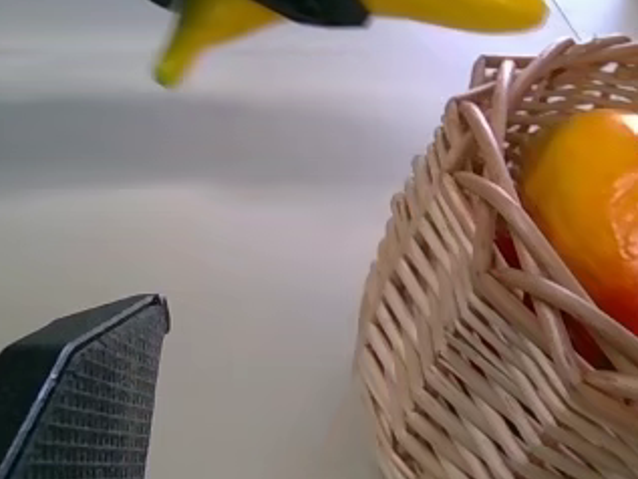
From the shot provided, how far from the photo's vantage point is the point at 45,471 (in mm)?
66

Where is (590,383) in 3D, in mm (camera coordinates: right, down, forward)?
(54, 28, 153)

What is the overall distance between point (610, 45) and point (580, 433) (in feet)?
0.515

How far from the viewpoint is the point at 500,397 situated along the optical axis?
17.5cm

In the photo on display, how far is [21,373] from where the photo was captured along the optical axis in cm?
7.3

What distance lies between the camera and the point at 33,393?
0.227ft

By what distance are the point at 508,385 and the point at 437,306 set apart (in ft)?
0.094

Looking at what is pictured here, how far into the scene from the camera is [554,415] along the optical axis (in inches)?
6.27

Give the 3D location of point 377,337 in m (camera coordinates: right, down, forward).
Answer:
(0.017, 0.028, 0.225)

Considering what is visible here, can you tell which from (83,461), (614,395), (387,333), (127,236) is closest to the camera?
(83,461)

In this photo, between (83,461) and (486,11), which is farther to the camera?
(486,11)

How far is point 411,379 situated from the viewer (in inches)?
7.92

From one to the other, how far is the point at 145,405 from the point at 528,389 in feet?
0.321

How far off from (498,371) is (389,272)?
0.191 feet

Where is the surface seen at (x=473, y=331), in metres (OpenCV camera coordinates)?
(0.035, 0.021, 0.177)

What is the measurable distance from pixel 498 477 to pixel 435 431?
26 millimetres

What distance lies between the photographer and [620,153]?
0.740 feet

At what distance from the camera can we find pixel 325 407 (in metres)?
0.259

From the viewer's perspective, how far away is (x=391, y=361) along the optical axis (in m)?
0.217

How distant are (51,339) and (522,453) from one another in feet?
0.401

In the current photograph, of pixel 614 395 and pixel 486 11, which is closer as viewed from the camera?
pixel 614 395

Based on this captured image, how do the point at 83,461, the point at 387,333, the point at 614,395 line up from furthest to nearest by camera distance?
the point at 387,333, the point at 614,395, the point at 83,461
